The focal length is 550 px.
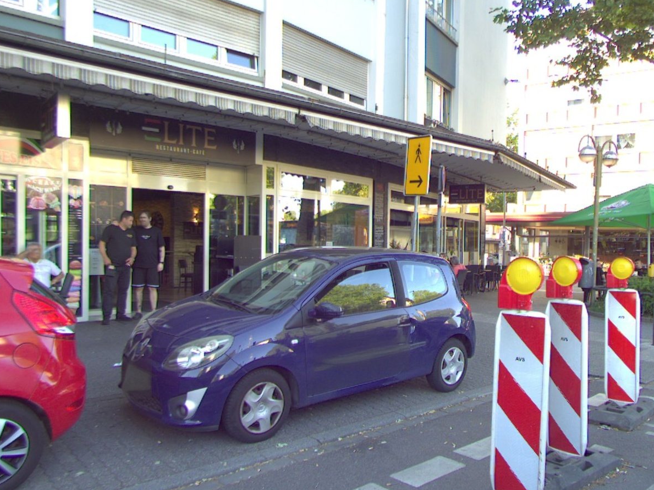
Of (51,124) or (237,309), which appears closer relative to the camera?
(237,309)

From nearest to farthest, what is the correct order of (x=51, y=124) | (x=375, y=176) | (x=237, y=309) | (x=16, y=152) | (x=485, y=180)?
1. (x=237, y=309)
2. (x=51, y=124)
3. (x=16, y=152)
4. (x=375, y=176)
5. (x=485, y=180)

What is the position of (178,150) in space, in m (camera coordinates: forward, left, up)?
(9.97, 2.60, 1.61)

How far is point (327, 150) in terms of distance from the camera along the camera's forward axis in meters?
12.3

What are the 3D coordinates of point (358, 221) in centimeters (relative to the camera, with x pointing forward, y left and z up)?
(1376, -82, 58)

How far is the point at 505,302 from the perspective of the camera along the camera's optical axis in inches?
118

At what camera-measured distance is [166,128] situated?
9882 millimetres

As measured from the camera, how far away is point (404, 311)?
526 cm

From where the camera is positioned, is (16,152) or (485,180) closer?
(16,152)

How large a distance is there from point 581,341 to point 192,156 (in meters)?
7.78

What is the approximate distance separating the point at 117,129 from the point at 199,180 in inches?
78.5

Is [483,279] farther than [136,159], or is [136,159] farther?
[483,279]

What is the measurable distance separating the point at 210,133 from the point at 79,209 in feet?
8.58

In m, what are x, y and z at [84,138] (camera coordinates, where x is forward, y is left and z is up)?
(9.10, 3.84, 1.63)

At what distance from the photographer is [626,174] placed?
30616mm

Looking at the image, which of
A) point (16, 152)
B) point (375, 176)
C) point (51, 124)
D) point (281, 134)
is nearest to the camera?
point (51, 124)

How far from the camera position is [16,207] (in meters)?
8.48

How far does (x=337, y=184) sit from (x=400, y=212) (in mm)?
3124

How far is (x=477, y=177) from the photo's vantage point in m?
17.5

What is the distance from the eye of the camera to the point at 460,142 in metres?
11.3

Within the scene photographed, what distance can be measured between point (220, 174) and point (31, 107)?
3.53 metres

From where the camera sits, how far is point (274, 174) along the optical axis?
36.2 feet

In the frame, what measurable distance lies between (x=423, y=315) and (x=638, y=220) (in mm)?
12782
